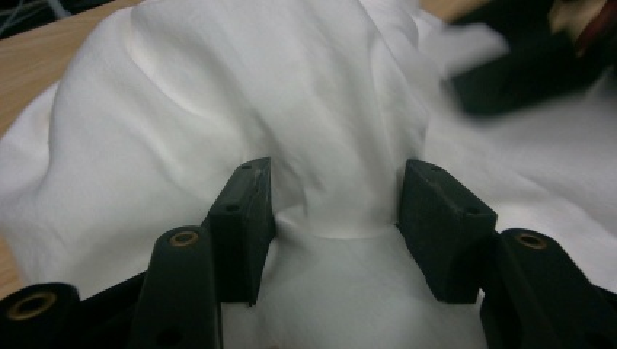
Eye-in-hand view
Distance of pixel (339, 279) from the lens? -> Approx. 10.0 centimeters.
Where in the image can you see the white cloth? -> (240, 109)
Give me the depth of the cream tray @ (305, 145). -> Not found.
